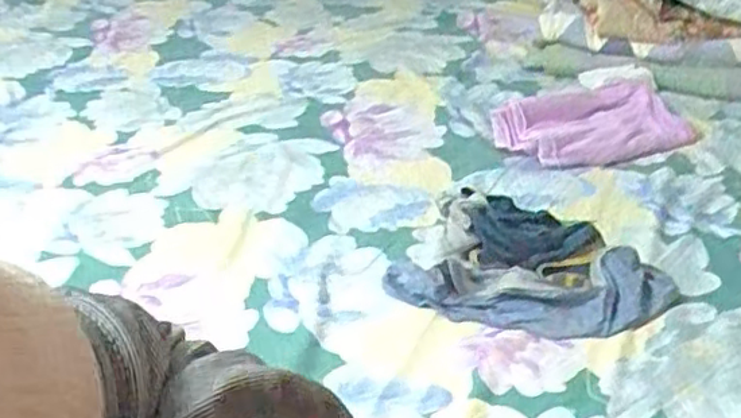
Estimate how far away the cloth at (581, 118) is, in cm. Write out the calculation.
Edges: (494, 143), (674, 113)
Actual size ≈ 33.2 cm
Apparent size = √((674 − 494)² + (143 − 113)²) = 182 px
Focal length ≈ 770 px
Distance = focal length × actual size / apparent size = 770 × 33.2 / 182 = 140.5 cm
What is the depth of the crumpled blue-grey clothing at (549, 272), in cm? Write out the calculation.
Edges: (383, 280), (678, 298)
Actual size ≈ 39.6 cm
Apparent size = √((678 − 383)² + (298 − 280)²) = 296 px
Distance = focal length × actual size / apparent size = 770 × 39.6 / 296 = 103.0 cm
